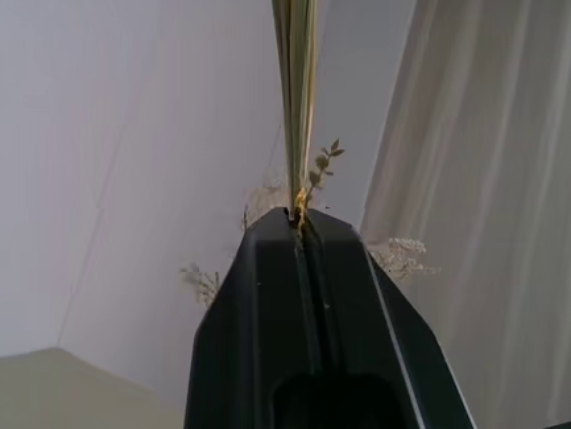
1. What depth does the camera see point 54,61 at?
73.5 centimetres
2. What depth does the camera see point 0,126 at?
67.6 centimetres
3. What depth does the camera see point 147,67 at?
95.2 centimetres
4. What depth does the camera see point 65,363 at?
87.3 centimetres
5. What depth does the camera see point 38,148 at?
75.5 centimetres
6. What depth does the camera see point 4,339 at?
78.8 centimetres
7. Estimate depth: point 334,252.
7.4 centimetres
